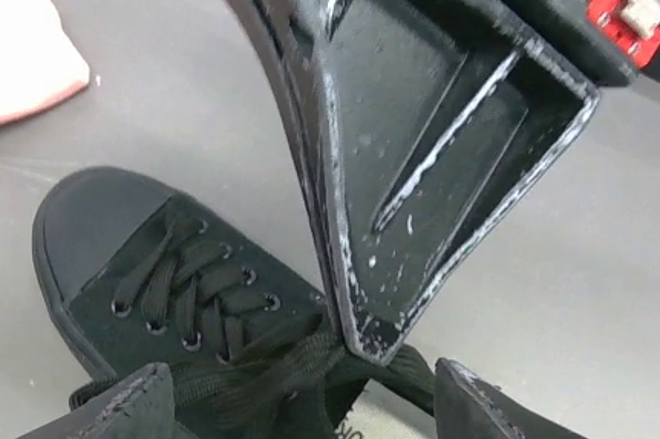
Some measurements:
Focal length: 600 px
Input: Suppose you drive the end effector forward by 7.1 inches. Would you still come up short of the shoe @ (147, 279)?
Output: No
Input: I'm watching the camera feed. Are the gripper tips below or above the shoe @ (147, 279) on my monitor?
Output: Below
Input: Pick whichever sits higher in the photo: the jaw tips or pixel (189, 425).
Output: The jaw tips
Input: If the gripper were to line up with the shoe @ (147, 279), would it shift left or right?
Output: Left
